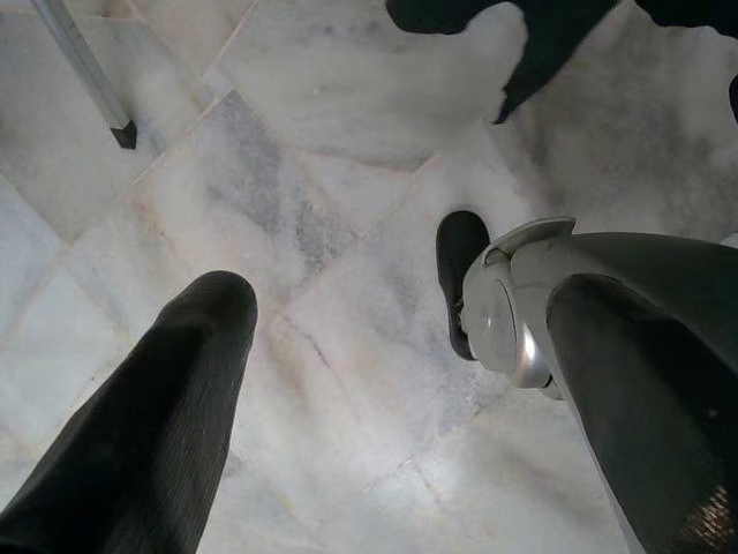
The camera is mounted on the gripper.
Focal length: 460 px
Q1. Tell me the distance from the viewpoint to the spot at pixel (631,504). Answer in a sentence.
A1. The spot at pixel (631,504) is at a depth of 7.6 centimetres.

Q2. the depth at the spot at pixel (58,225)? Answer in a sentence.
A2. Along the camera's viewing axis, the spot at pixel (58,225) is 62.5 centimetres out.

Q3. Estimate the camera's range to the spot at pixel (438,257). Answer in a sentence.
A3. The depth of the spot at pixel (438,257) is 59.1 centimetres.

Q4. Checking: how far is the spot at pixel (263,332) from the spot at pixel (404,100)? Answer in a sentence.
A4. The segment joining the spot at pixel (263,332) and the spot at pixel (404,100) has a length of 35.0 centimetres.

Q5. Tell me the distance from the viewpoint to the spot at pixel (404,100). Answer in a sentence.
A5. The depth of the spot at pixel (404,100) is 56.9 centimetres.

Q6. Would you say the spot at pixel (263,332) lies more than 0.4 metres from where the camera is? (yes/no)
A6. yes

